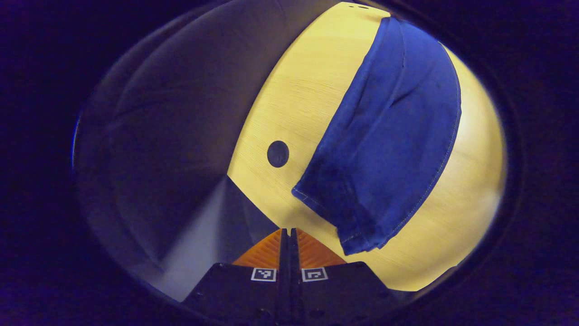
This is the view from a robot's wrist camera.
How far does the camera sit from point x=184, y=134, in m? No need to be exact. Roughly 0.21 m from the viewpoint.
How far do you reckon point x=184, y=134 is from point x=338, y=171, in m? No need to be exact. That's roughly 0.29 m.
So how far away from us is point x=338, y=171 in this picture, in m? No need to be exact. Approximately 0.23 m.
